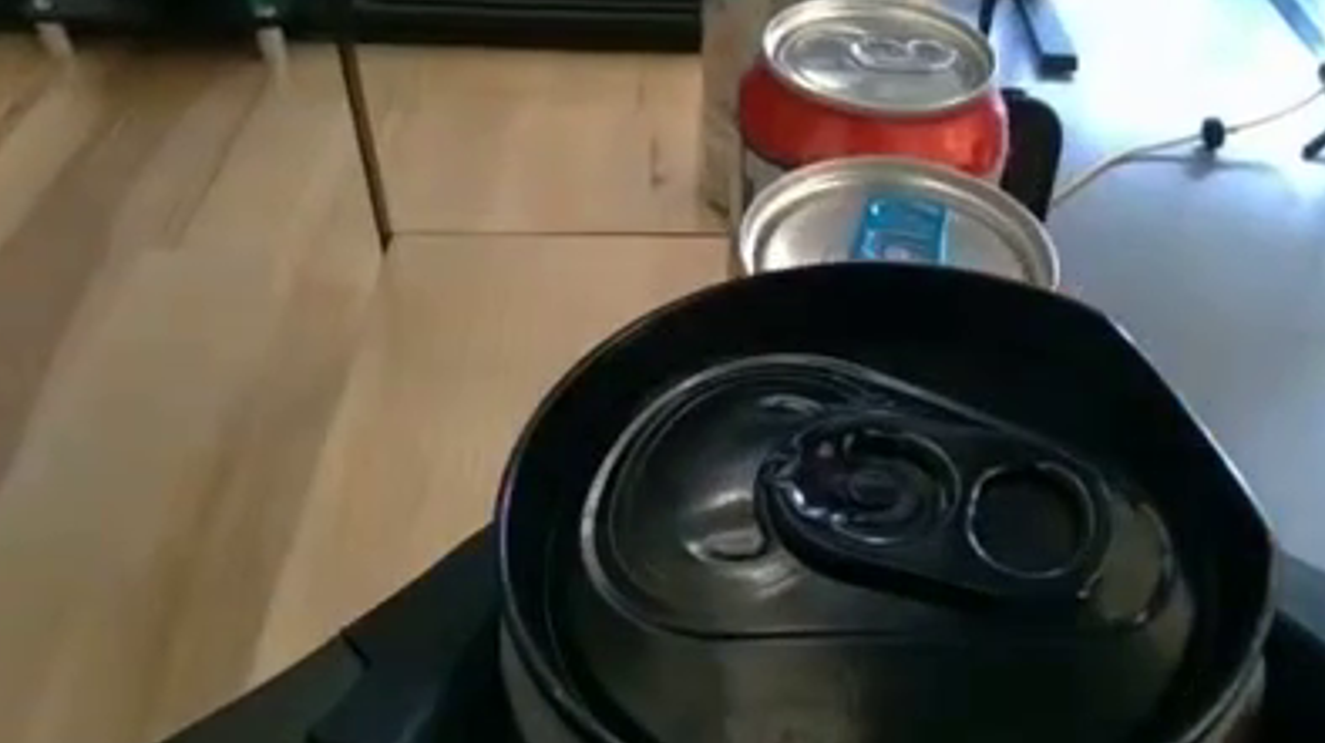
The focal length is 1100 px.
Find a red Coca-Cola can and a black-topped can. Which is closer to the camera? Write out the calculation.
Red Coca-Cola can: at (869, 79), depth ≈ 24.7 cm
Black-topped can: at (892, 566), depth ≈ 7.3 cm
Compare the depths: 7.3 < 24.7
Closer: black-topped can
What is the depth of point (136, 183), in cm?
47.5
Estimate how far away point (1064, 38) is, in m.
2.477
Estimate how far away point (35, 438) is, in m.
0.369
